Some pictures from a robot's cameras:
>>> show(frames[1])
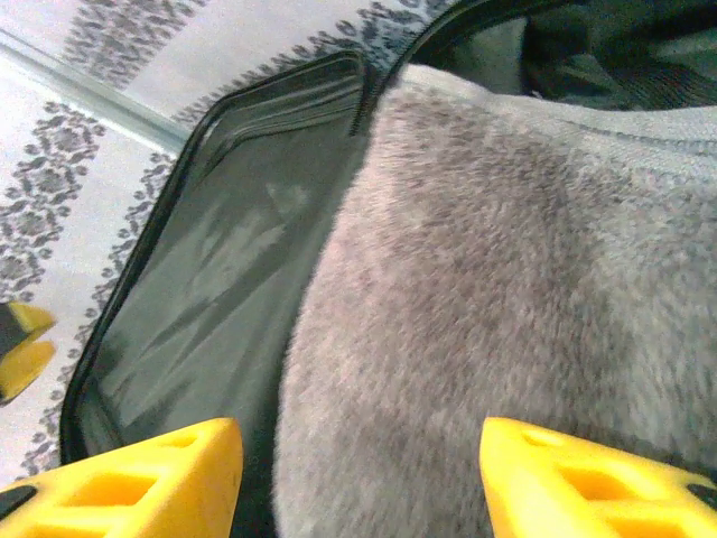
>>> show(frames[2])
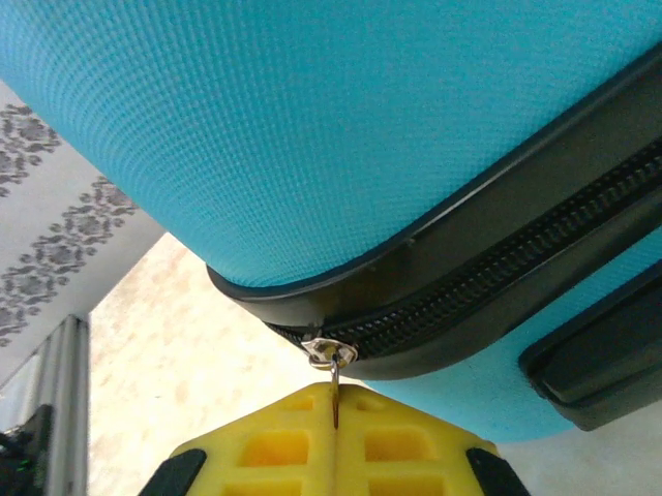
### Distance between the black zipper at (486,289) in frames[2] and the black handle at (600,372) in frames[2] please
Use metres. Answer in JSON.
{"value_m": 0.034}

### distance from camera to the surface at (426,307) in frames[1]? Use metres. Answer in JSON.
{"value_m": 0.112}

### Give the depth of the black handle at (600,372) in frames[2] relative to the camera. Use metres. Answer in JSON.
{"value_m": 0.085}

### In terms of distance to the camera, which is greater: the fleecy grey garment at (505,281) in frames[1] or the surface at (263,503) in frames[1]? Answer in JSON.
{"value": "surface at (263,503) in frames[1]"}

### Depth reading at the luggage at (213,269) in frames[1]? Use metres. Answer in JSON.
{"value_m": 0.355}

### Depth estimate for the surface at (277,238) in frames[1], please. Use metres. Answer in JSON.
{"value_m": 0.289}

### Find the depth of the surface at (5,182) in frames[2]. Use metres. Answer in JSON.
{"value_m": 0.537}

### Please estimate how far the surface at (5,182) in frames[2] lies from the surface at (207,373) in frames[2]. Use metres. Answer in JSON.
{"value_m": 0.456}

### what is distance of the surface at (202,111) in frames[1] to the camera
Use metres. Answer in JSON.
{"value_m": 0.540}

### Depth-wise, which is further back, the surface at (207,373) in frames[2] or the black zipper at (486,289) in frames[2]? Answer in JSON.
{"value": "surface at (207,373) in frames[2]"}

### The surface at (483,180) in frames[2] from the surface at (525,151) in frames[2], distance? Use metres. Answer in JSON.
{"value_m": 0.008}

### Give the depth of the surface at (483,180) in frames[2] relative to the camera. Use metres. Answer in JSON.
{"value_m": 0.067}

